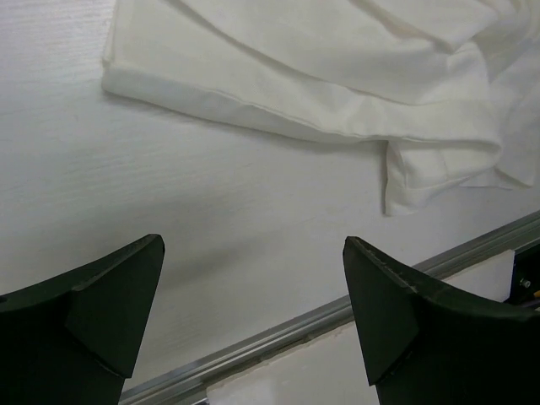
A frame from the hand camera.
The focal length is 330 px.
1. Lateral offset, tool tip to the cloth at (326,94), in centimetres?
The lateral move that lines the hand up with the cloth is 5.1 cm right.
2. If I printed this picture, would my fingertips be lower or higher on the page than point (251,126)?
In the picture, the fingertips appear lower than point (251,126).
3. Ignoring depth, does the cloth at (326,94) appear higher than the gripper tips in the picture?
Yes.
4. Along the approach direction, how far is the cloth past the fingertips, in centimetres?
The cloth lies ahead of the gripper tips, along the gripper axis, by 13.7 cm.
